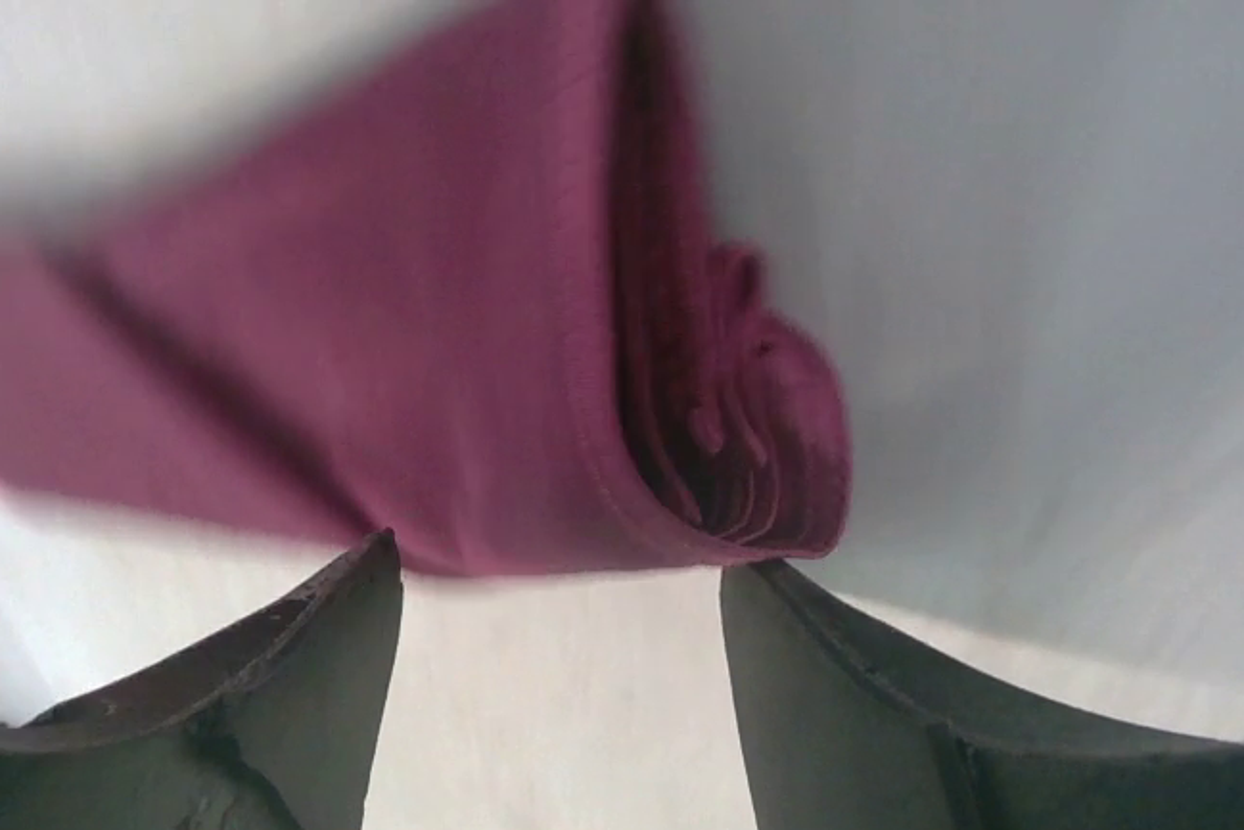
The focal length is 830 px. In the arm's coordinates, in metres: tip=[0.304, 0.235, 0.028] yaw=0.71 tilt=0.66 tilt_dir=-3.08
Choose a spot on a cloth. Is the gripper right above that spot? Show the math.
Cloth: pixel (422, 334)
Going straight down, the gripper lands at: (567, 547)
Gap right in the image ≈ -0.035 m
Gap up in the image ≈ 0.033 m
Image right, in the arm's axes = (cos(yaw), sin(yaw)) = (cos(0.71), sin(0.71)) = (0.758, 0.652)
Image up, in the arm's axes = (-sin(yaw), cos(yaw)) = (-0.652, 0.758)
Move = gap right × image right + gap up × image up = -0.035 × (0.758, 0.652) + 0.033 × (-0.652, 0.758) = (-0.048, 0.002) m
Target = tip + move = (0.304, 0.235) + (-0.048, 0.002) = (0.256, 0.237) m
Length of the move = √((-0.048)² + 0.002²) = 0.048 m
Lined up (within 0.02 m)? 0.048 ≥ 0.02, so no
